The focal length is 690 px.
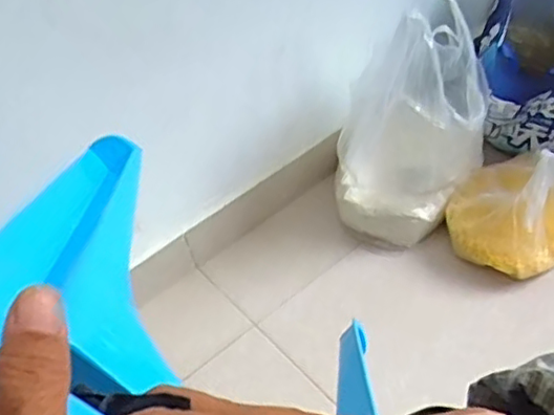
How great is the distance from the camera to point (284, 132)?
1245mm

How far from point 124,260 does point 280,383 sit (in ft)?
1.843

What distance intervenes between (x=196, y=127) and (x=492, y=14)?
619mm

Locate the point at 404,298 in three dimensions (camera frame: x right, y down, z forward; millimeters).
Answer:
(215, 153, 1141)

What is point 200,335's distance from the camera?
124.2cm

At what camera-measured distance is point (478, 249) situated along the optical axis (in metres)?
1.141

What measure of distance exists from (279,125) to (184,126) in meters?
0.166

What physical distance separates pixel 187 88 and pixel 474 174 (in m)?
0.518

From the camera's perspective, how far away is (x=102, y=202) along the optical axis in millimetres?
684

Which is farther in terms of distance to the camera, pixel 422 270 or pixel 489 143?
pixel 489 143

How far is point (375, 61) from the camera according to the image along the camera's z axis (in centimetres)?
114.2

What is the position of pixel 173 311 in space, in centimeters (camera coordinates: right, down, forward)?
(-18.5, 18.9, 125.1)

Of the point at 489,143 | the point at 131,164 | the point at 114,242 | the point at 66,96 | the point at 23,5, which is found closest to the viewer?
the point at 114,242

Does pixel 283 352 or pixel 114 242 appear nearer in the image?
pixel 114 242

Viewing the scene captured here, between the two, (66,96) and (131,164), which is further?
(66,96)

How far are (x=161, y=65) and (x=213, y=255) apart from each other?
332 mm

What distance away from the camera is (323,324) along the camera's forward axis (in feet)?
3.689

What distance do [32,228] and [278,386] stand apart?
582 mm

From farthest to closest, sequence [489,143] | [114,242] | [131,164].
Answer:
[489,143] > [131,164] > [114,242]

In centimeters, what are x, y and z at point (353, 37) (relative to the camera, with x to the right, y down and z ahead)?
(12.3, -27.4, 111.2)

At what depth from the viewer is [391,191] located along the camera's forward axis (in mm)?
1162

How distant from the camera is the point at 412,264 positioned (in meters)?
1.172

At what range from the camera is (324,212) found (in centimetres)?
125.0
